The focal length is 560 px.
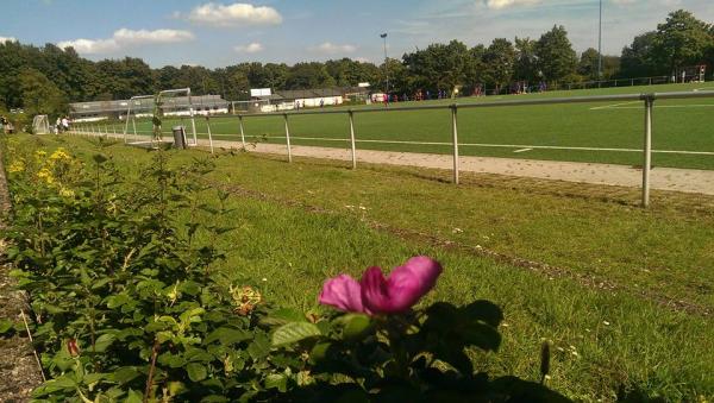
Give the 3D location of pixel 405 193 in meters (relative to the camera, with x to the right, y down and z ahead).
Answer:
(0.70, -0.12, 8.04)

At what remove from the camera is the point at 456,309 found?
0.83 meters

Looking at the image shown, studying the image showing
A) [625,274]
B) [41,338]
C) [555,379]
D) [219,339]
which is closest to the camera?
[219,339]

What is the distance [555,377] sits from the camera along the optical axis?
8.93 ft

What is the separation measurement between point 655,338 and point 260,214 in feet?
14.8

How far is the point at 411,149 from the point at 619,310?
12.1 metres

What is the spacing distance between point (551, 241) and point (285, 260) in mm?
2474

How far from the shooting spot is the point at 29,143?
8719 mm

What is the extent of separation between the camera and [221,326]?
168cm

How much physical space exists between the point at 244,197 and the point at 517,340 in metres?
5.67

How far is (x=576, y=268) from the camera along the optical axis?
440 centimetres

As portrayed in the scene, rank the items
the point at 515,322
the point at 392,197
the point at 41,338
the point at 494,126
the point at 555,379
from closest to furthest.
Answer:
the point at 41,338 → the point at 555,379 → the point at 515,322 → the point at 392,197 → the point at 494,126

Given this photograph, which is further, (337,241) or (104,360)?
(337,241)

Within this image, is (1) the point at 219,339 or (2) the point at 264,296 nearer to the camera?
(1) the point at 219,339

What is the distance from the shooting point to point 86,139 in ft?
14.0

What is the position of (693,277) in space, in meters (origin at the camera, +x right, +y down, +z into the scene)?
(2.49, 0.56, 4.12)

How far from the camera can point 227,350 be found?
163 centimetres

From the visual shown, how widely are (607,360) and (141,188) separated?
2.78 meters

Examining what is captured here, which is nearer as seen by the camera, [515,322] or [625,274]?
[515,322]

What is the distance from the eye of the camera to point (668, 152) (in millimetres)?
11023

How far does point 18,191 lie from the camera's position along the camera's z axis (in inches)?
159

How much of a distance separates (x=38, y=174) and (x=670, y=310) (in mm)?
4370

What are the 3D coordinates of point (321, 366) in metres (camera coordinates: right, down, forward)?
(-0.06, 0.27, 0.91)
